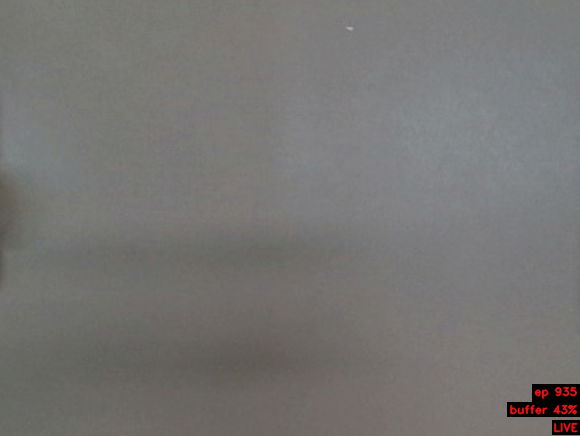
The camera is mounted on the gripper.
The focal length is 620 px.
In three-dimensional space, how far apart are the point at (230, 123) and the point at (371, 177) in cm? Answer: Approx. 13.4 cm.
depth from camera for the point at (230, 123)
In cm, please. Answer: Approx. 57.1 cm.
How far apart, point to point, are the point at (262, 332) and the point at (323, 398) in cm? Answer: Approx. 8.5 cm.
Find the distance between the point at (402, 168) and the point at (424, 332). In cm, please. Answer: Approx. 15.2 cm.
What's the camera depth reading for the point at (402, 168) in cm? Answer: Approx. 55.5 cm.
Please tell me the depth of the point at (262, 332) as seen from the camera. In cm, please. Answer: Approx. 57.8 cm.
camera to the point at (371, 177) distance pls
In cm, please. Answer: Approx. 55.9 cm.
